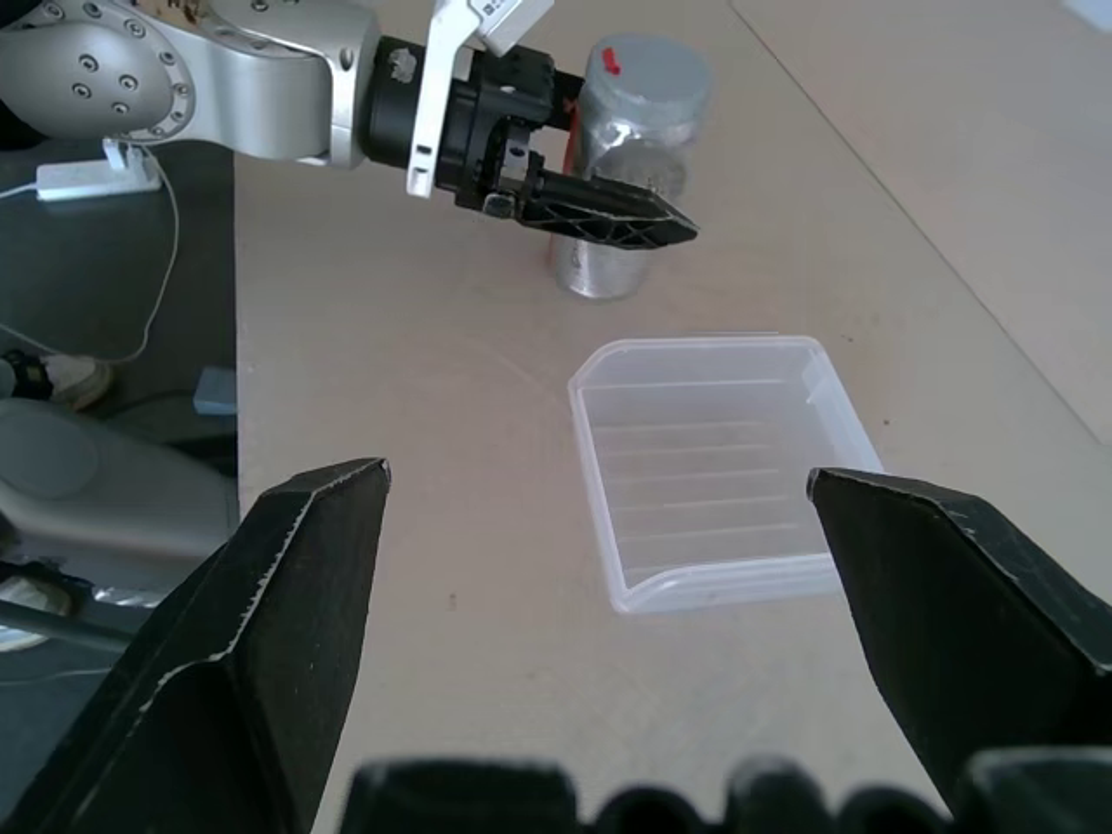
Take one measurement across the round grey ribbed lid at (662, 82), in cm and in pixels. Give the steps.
True size ~ 5.2 cm
Edges: (587, 68), (710, 91)
Size in the image = sqrt((710 - 587)**2 + (91 - 68)**2) = 125 px
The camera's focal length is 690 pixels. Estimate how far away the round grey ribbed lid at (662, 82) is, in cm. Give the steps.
Distance from the camera = focal length * true size / size in the image = 690 * 5.2 / 125 = 28.7 cm
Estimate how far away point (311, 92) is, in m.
0.25
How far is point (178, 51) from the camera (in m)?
0.24
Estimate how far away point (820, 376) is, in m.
0.33
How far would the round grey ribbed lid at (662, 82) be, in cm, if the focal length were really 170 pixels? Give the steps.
Distance from the camera = focal length * true size / size in the image = 170 * 5.2 / 125 = 7.1 cm
